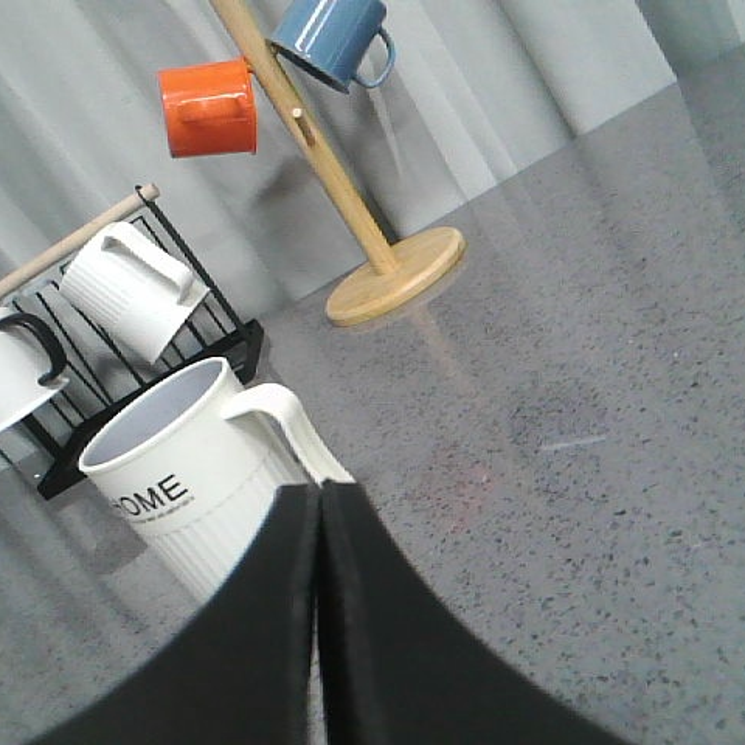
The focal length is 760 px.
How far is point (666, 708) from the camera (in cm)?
20.5
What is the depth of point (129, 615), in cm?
41.7
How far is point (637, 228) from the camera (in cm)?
47.6
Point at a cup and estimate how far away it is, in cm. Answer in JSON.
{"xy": [190, 461], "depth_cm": 32.3}
